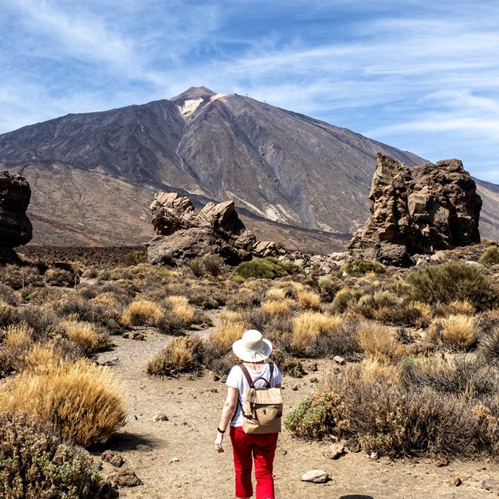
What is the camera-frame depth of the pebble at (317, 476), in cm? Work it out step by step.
Edges: (300, 478), (330, 478)
Real size parallel to the image plane ~ 27.3 cm
Apparent size = 330 - 300 = 30 px
Focal length ~ 510 px
Distance = focal length * real size / apparent size = 510 * 27.3 / 30 = 464.1 cm
